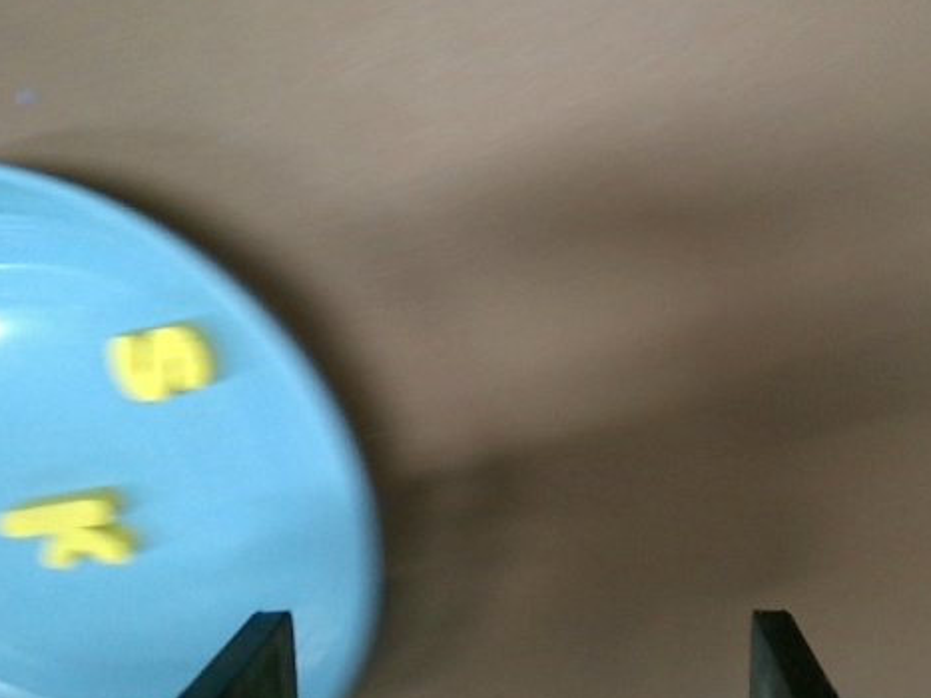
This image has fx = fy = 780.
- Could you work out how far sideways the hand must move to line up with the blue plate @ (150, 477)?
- Left 0.111 meters
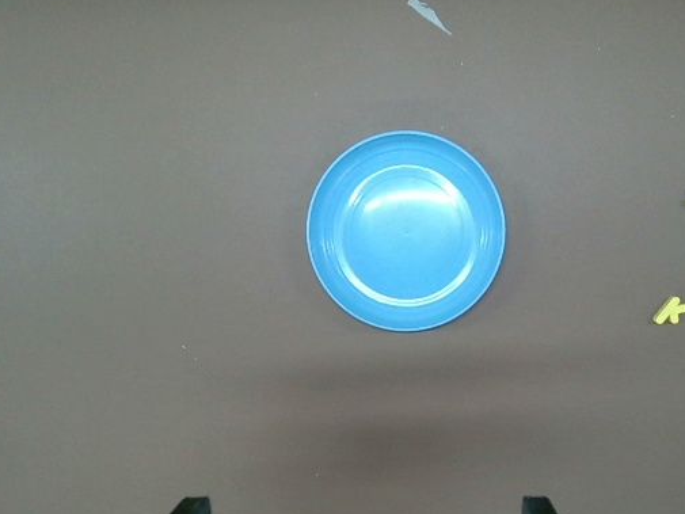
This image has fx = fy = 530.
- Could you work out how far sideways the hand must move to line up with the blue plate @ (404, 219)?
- Right 0.013 meters
